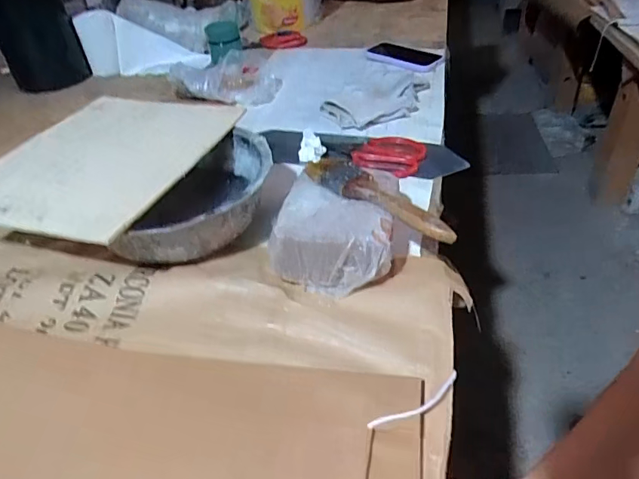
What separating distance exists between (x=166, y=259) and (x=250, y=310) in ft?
0.356

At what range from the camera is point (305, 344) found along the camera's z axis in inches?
15.98

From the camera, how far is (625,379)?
29.4 centimetres

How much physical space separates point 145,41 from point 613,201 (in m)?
1.449

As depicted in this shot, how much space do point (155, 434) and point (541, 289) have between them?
1.266 meters

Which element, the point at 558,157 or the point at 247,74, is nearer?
the point at 247,74

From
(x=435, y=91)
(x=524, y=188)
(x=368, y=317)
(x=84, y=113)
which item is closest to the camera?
(x=368, y=317)

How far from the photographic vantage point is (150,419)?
0.355 m

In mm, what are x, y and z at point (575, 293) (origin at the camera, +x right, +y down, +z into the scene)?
(743, 158, 1329)

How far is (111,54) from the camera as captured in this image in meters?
1.000

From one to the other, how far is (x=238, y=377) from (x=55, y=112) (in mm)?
736

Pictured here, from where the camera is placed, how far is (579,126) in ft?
6.445

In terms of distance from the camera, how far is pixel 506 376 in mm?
1098

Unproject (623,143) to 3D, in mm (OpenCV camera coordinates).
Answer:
(926, -292, 1390)

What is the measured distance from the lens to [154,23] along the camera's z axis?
1024 mm

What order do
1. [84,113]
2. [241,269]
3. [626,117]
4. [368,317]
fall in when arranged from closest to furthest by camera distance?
1. [368,317]
2. [241,269]
3. [84,113]
4. [626,117]

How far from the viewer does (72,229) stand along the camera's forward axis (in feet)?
1.424

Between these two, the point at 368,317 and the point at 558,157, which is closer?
the point at 368,317

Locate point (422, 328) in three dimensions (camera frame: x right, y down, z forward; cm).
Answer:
(9.1, 7.9, 40.6)

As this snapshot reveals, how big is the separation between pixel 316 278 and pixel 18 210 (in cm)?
31.5

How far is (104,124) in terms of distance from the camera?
0.613 metres

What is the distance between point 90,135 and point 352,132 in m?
0.369
